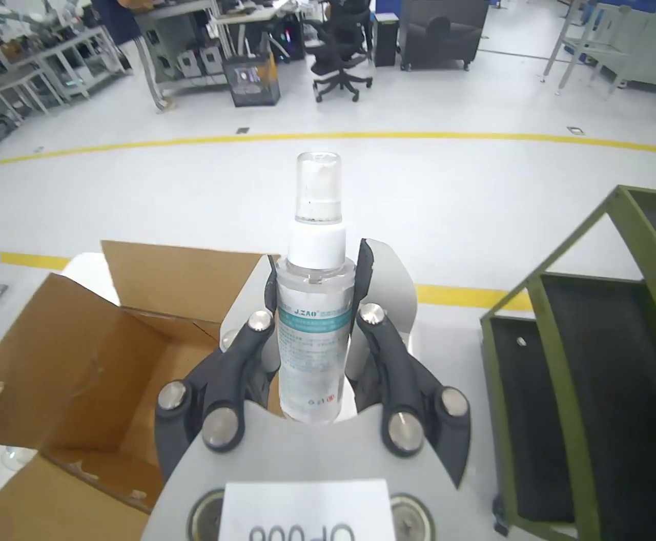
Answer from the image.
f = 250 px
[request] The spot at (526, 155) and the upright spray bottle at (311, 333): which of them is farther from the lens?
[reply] Checking the spot at (526, 155) against the upright spray bottle at (311, 333), the farther from the camera turns out to be the spot at (526, 155).
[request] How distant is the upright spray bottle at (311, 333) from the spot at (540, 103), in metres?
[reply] The distance from the spot at (540, 103) to the upright spray bottle at (311, 333) is 3.485 m.
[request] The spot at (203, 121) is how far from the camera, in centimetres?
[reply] The spot at (203, 121) lies at roughly 256.2 cm from the camera.
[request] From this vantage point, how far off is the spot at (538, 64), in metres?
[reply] In this image, the depth of the spot at (538, 64) is roughly 2.762 m.
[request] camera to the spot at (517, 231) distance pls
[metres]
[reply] In this image, the depth of the spot at (517, 231) is roughly 1.421 m.
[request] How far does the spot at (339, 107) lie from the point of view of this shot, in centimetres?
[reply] The camera is separated from the spot at (339, 107) by 246.3 cm.
